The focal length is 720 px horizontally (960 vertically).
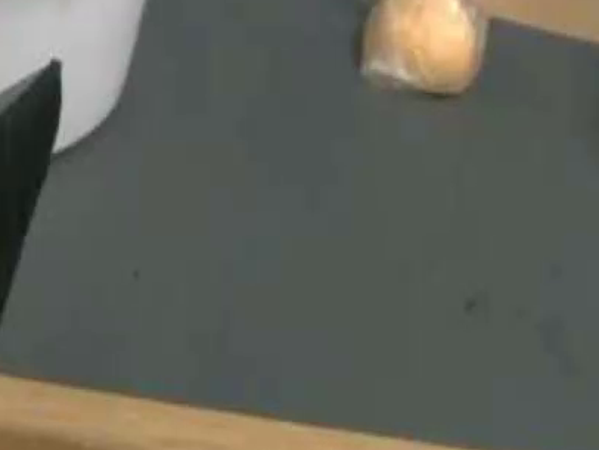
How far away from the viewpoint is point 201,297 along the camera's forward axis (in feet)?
1.08

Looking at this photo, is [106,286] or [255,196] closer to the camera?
[106,286]

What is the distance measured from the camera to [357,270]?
1.198 feet

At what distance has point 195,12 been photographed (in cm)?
51.0

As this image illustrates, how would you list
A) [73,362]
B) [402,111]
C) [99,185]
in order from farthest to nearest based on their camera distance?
[402,111]
[99,185]
[73,362]

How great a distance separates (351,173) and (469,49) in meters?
0.14

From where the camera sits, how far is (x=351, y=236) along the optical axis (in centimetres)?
38.2

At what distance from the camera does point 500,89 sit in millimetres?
541

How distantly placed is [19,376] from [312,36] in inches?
12.28

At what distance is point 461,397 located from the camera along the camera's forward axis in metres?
0.33

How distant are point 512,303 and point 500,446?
79 mm

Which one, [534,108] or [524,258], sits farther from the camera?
[534,108]

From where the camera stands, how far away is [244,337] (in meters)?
0.32

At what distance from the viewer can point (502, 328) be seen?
1.191 ft

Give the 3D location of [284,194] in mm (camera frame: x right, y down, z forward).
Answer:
(-8, -14, 393)

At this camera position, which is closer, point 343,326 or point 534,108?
point 343,326

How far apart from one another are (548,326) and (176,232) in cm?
18.9

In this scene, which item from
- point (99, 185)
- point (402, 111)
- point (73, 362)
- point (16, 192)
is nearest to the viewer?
point (16, 192)

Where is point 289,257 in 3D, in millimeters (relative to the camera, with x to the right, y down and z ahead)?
(-5, 11, 360)

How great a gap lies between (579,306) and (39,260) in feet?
0.90

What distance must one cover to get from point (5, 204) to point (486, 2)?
0.62 metres

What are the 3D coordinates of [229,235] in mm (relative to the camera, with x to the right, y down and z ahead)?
(-35, 3, 360)

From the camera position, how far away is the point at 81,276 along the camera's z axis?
318 mm
